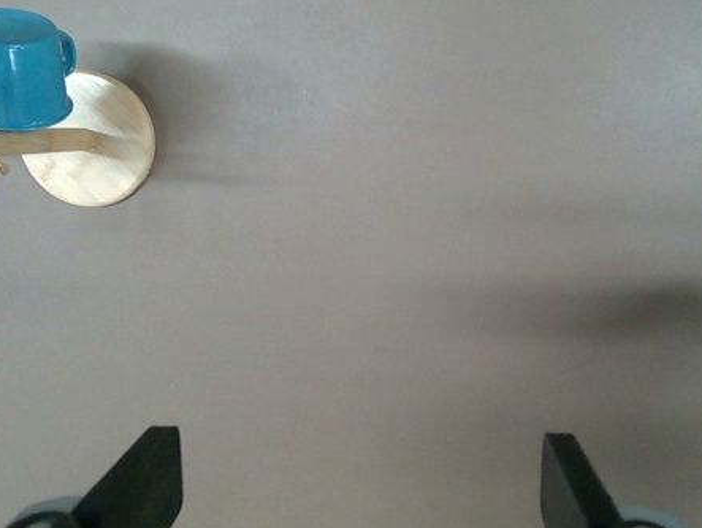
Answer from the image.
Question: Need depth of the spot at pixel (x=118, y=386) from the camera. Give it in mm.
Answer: 675mm

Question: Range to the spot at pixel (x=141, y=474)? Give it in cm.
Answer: 13.6cm

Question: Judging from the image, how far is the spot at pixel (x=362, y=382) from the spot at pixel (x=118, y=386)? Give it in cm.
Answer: 25.9cm

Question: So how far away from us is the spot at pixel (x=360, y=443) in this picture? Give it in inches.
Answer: 26.1in

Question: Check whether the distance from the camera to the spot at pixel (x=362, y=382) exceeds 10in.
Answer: yep

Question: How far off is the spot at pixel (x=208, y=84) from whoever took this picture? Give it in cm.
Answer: 59.7cm

